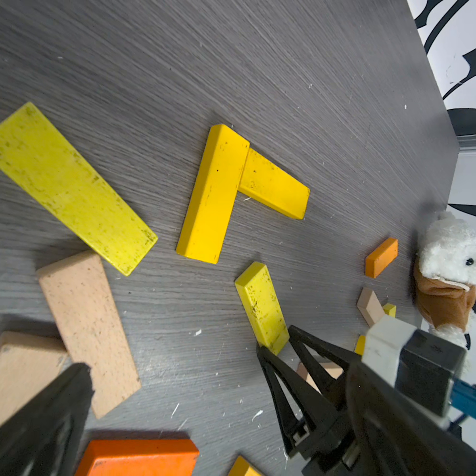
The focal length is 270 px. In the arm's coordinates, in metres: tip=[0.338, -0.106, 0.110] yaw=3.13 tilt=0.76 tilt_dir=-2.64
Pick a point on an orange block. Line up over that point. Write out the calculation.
Orange block: at (137, 457)
Spot straight below the gripper: (117, 300)
Gap right in the image ≈ 0.005 m
Gap up in the image ≈ -0.099 m
Image right, in the arm's axes = (cos(yaw), sin(yaw)) = (cos(3.13), sin(3.13)) = (-1.000, 0.012)
Image up, in the arm's axes = (-sin(yaw), cos(yaw)) = (-0.012, -1.000)
Move = gap right × image right + gap up × image up = 0.005 × (-1.000, 0.012) + (-0.099) × (-0.012, -1.000) = (-0.004, 0.099) m
New position = tip + move = (0.338, -0.106) + (-0.004, 0.099) = (0.334, -0.007) m
Distance to move = √((-0.004)² + 0.099²) = 0.099 m
Lined up to begin with (within 0.02 m)? 0.099 ≥ 0.02, so no
